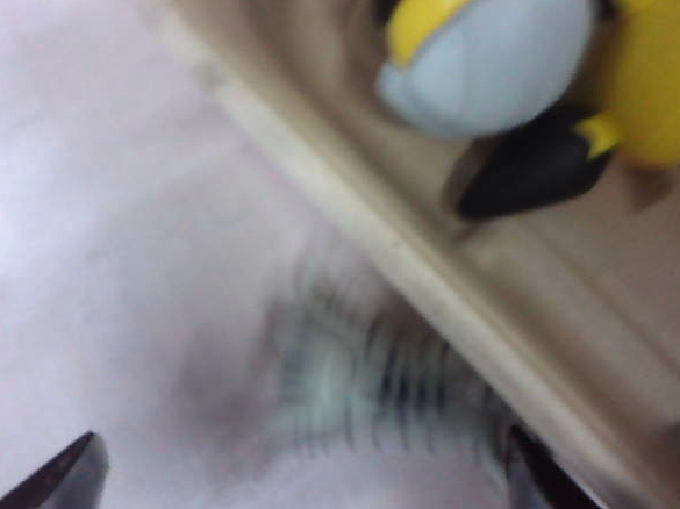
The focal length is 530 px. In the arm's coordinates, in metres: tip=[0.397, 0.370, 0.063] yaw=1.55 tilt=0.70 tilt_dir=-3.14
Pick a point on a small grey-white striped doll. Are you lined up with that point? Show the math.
Small grey-white striped doll: at (363, 387)
Where the gripper would land, going straight down: (320, 411)
Offset right in the picture: about 0.010 m
Offset up in the picture: about 0.005 m
Picture right, in the arm's axes = (cos(yaw), sin(yaw)) = (cos(1.55), sin(1.55)) = (0.021, 1.000)
Picture up, in the arm's axes = (-sin(yaw), cos(yaw)) = (-1.000, 0.021)
Move = offset right * picture right + offset up * picture up = 0.010 * (0.021, 1.000) + 0.005 * (-1.000, 0.021) = (-0.005, 0.010) m
New position = tip + move = (0.397, 0.370) + (-0.005, 0.010) = (0.392, 0.380) m
Distance to move = sqrt((-0.005)^2 + 0.010^2) = 0.011 m
Lined up (within 0.02 m)? 0.011 < 0.02, so yes
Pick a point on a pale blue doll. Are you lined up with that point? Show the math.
Pale blue doll: at (491, 56)
Where the gripper would land, going straight down: (320, 411)
Offset right in the picture: about 0.031 m
Offset up in the picture: about 0.064 m
Picture right, in the arm's axes = (cos(yaw), sin(yaw)) = (cos(1.55), sin(1.55)) = (0.021, 1.000)
Picture up, in the arm's axes = (-sin(yaw), cos(yaw)) = (-1.000, 0.021)
Move = offset right * picture right + offset up * picture up = 0.031 * (0.021, 1.000) + 0.064 * (-1.000, 0.021) = (-0.063, 0.032) m
New position = tip + move = (0.397, 0.370) + (-0.063, 0.032) = (0.334, 0.402) m
Distance to move = sqrt((-0.063)^2 + 0.032^2) = 0.071 m
Lined up (within 0.02 m)? 0.071 >= 0.02, so no
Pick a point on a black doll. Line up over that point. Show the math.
Black doll: at (537, 173)
Where the gripper would land, going straight down: (320, 411)
Offset right in the picture: about 0.044 m
Offset up in the picture: about 0.049 m
Picture right, in the arm's axes = (cos(yaw), sin(yaw)) = (cos(1.55), sin(1.55)) = (0.021, 1.000)
Picture up, in the arm's axes = (-sin(yaw), cos(yaw)) = (-1.000, 0.021)
Move = offset right * picture right + offset up * picture up = 0.044 * (0.021, 1.000) + 0.049 * (-1.000, 0.021) = (-0.048, 0.045) m
New position = tip + move = (0.397, 0.370) + (-0.048, 0.045) = (0.349, 0.415) m
Distance to move = sqrt((-0.048)^2 + 0.045^2) = 0.066 m
Lined up before moving (within 0.02 m)? 0.066 >= 0.02, so no
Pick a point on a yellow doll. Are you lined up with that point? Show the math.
Yellow doll: at (665, 80)
Where the gripper would land, going straight down: (320, 411)
Offset right in the picture: about 0.061 m
Offset up in the picture: about 0.061 m
Picture right, in the arm's axes = (cos(yaw), sin(yaw)) = (cos(1.55), sin(1.55)) = (0.021, 1.000)
Picture up, in the arm's axes = (-sin(yaw), cos(yaw)) = (-1.000, 0.021)
Move = offset right * picture right + offset up * picture up = 0.061 * (0.021, 1.000) + 0.061 * (-1.000, 0.021) = (-0.060, 0.062) m
New position = tip + move = (0.397, 0.370) + (-0.060, 0.062) = (0.337, 0.432) m
Distance to move = sqrt((-0.060)^2 + 0.062^2) = 0.086 m
Lined up (within 0.02 m)? 0.086 >= 0.02, so no
